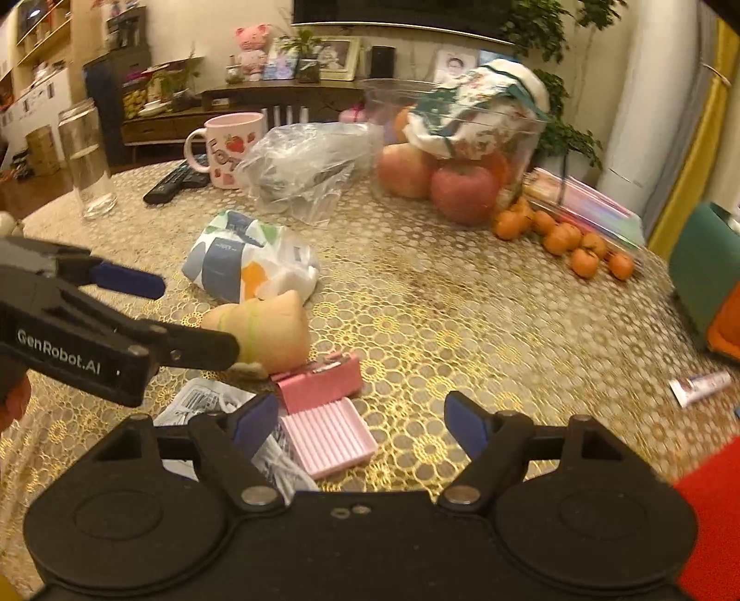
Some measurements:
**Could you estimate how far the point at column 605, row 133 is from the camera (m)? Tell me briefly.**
About 1.161 m.

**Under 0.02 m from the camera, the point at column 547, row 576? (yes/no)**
No.

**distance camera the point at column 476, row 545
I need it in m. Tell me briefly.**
I'd estimate 0.044 m.

